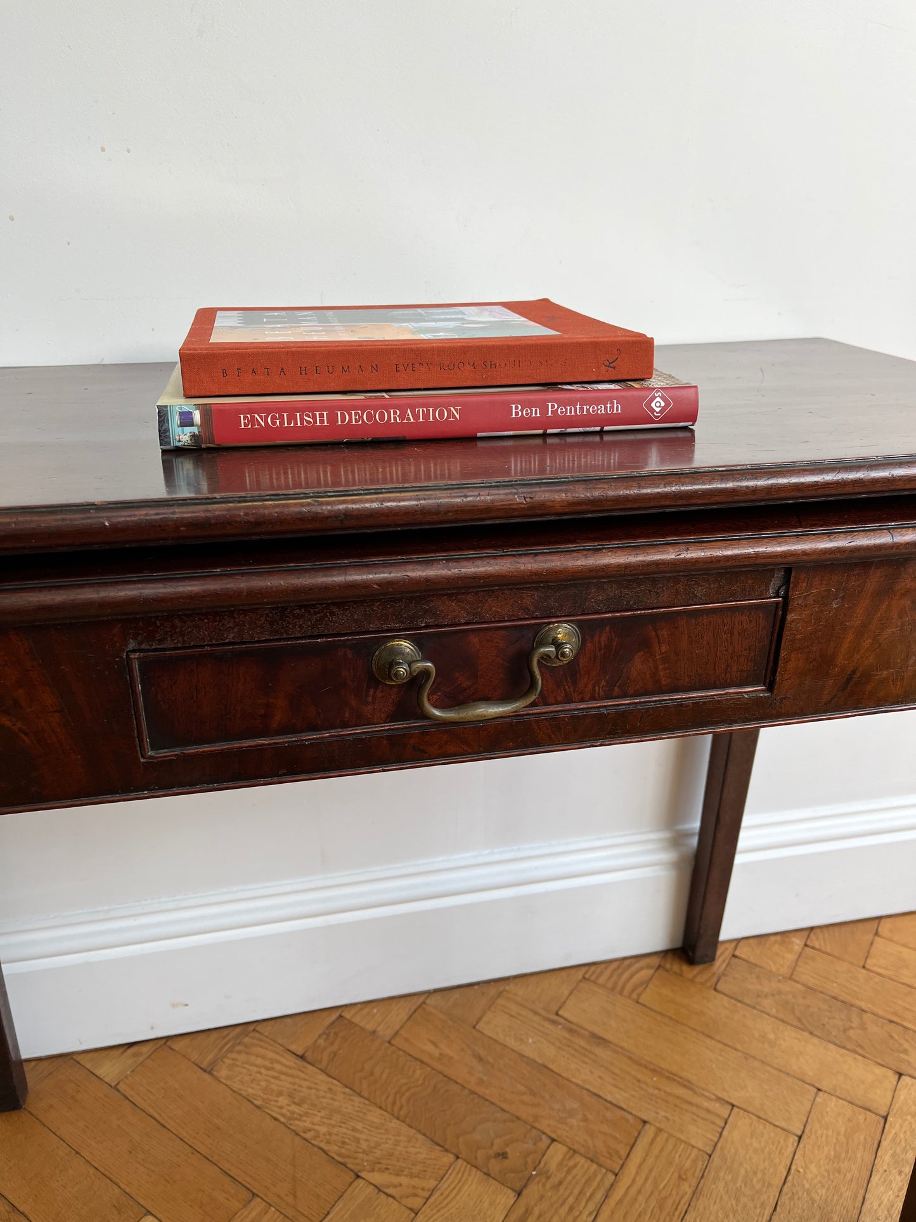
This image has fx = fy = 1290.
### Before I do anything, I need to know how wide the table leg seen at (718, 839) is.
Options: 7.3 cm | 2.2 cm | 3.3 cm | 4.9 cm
3.3 cm

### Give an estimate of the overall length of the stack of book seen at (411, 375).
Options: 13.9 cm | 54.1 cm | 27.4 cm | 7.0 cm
27.4 cm

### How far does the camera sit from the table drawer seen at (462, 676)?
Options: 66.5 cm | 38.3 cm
66.5 cm

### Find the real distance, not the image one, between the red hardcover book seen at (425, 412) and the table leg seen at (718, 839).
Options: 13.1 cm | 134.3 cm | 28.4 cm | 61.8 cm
61.8 cm

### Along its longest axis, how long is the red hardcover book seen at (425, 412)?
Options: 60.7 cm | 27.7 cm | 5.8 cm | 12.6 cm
27.7 cm

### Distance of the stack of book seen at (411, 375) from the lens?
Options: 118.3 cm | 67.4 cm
67.4 cm

